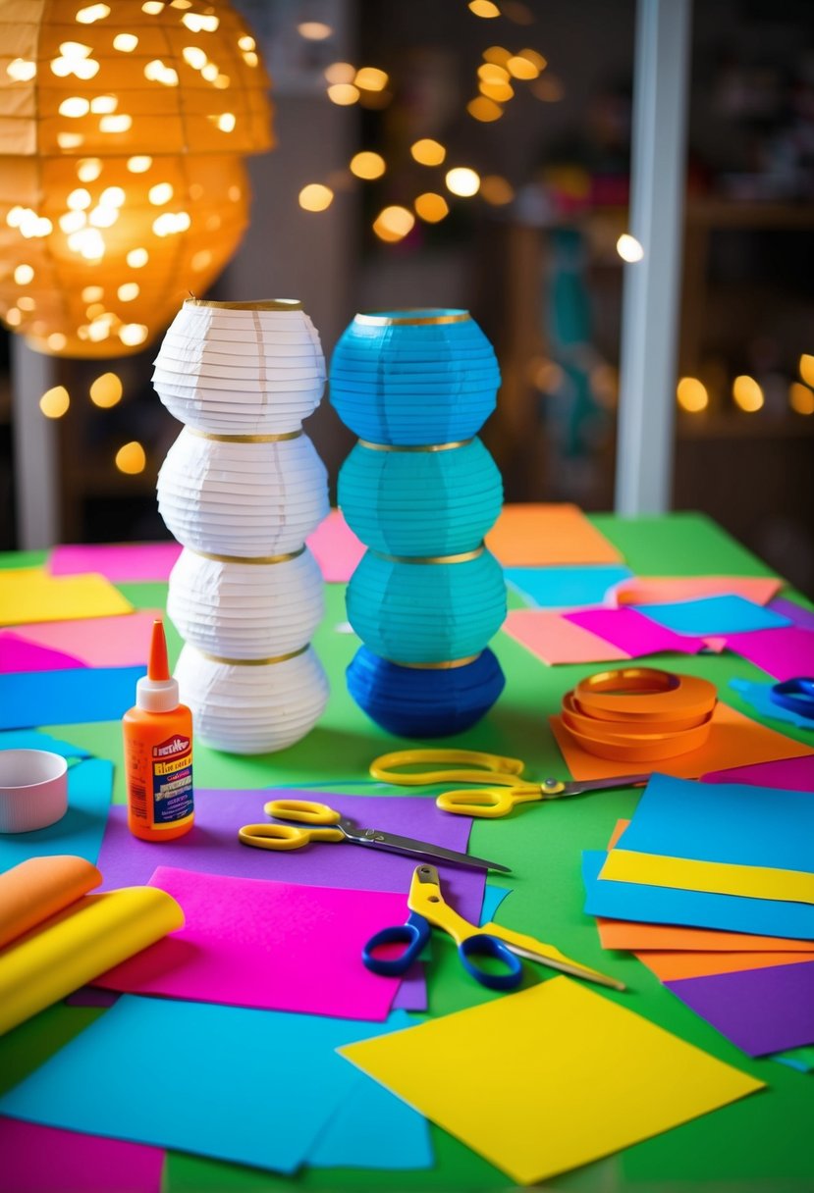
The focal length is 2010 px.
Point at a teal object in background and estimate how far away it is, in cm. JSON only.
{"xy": [420, 498], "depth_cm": 134.8}
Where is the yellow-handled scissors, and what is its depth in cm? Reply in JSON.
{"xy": [343, 830], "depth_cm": 123.3}
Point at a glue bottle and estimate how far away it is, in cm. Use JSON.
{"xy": [158, 752], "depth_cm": 122.1}
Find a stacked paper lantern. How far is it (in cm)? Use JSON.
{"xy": [246, 518], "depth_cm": 131.2}
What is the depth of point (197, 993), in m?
1.077
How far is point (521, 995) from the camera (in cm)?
107.6
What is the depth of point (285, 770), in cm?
134.1
